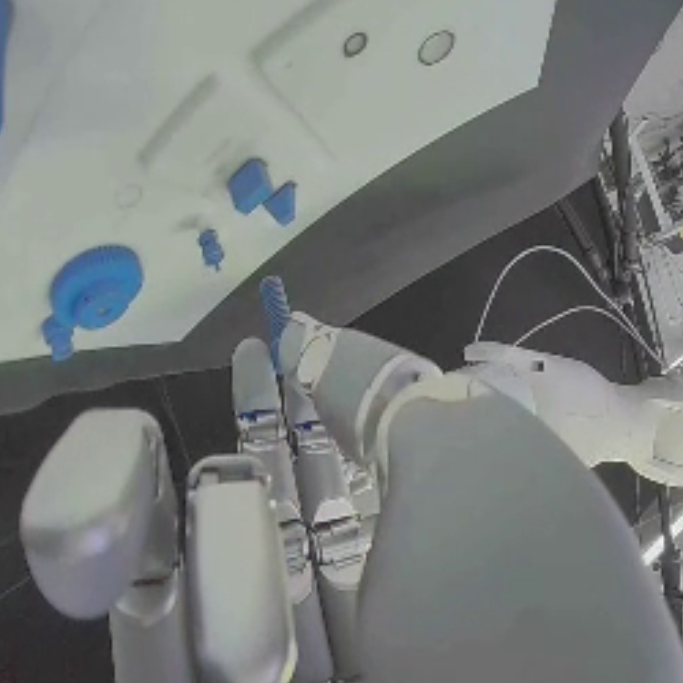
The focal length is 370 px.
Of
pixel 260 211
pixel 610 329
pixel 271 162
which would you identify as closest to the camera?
pixel 271 162

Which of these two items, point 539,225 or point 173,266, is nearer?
point 173,266

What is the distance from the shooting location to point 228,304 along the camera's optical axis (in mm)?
401

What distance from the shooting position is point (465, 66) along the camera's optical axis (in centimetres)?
21.2

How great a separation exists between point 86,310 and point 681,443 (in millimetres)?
604

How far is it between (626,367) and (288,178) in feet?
2.224

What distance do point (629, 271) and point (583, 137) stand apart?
324mm

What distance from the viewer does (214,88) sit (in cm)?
15.8

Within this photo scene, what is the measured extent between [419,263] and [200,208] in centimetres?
44.4

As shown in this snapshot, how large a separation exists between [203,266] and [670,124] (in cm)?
379.6

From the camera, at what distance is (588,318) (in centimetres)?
61.3

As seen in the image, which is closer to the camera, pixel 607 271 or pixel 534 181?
pixel 534 181

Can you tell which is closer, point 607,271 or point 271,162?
point 271,162

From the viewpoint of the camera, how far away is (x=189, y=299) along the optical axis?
333 millimetres

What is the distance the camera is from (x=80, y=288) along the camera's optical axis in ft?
0.652

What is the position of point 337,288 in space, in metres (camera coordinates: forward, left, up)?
(0.544, 0.007, 0.062)

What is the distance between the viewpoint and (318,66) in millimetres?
172

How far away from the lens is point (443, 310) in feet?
2.279

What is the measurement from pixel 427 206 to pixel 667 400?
0.355 m

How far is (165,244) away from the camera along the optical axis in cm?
24.3

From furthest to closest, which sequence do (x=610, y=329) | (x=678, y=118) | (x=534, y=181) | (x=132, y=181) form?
1. (x=678, y=118)
2. (x=610, y=329)
3. (x=534, y=181)
4. (x=132, y=181)

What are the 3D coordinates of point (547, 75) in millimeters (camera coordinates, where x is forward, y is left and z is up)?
(248, -153, 182)

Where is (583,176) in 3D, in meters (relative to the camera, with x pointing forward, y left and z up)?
(0.536, -0.394, 0.251)
